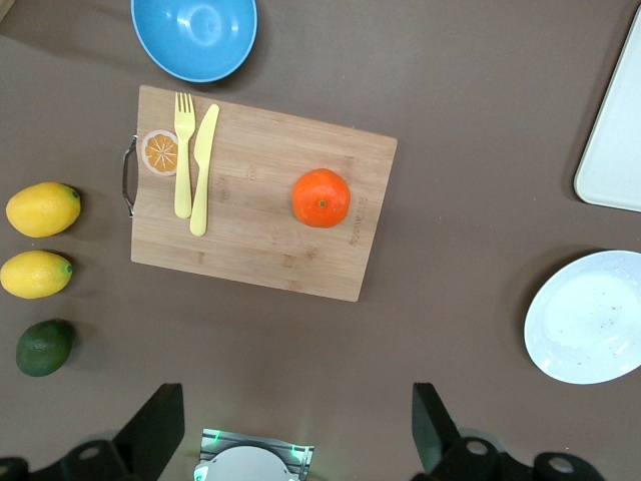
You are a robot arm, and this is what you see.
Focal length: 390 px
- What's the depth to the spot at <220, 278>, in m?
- 0.566 m
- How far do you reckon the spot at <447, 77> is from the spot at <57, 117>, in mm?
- 504 mm
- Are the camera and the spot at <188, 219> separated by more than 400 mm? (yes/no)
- yes
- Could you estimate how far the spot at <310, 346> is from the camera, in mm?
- 609 mm
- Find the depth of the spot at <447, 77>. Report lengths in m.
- 0.491 m
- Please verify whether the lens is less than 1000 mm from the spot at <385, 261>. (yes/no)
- yes
